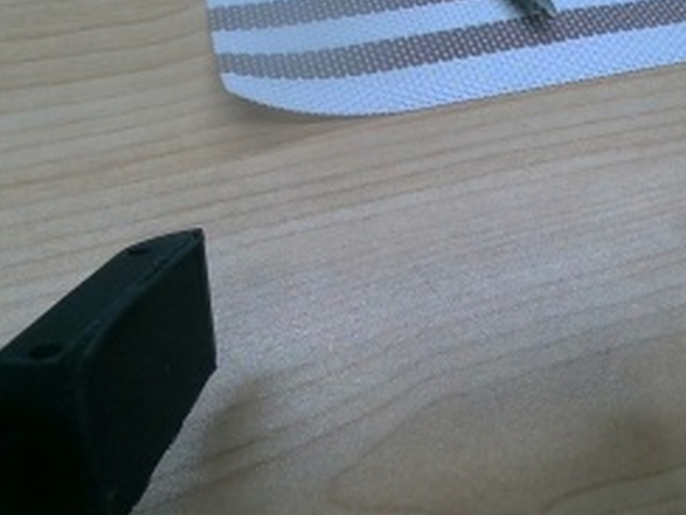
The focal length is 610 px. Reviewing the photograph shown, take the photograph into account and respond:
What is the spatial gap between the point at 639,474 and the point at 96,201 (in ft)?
0.395

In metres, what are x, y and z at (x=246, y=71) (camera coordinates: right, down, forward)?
(-0.023, -0.045, 0.147)

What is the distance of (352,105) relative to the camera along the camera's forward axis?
0.146 metres

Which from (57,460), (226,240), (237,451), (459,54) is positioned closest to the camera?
(57,460)

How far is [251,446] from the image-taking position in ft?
0.359

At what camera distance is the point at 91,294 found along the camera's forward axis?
0.077 m

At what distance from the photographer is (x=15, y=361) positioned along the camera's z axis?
65mm

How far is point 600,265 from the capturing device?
4.86 inches

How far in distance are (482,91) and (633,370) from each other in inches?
2.95

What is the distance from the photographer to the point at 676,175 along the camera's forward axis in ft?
0.440

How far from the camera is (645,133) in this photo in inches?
5.52

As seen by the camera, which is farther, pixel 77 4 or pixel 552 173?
pixel 77 4

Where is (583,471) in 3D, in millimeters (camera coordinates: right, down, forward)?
(42, 37, 104)

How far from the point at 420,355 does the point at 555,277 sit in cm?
3.3

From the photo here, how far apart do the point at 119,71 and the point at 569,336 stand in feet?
0.406

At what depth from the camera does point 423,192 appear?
5.29 inches

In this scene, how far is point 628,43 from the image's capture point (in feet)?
0.509

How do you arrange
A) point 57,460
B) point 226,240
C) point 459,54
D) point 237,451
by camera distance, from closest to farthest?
point 57,460 → point 237,451 → point 226,240 → point 459,54

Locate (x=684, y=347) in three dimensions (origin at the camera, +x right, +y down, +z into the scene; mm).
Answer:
(67, 18, 114)

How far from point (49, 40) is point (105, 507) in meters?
0.133

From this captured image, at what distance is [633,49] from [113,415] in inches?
5.94

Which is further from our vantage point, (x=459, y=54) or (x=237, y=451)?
(x=459, y=54)

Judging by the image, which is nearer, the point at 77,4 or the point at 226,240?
the point at 226,240
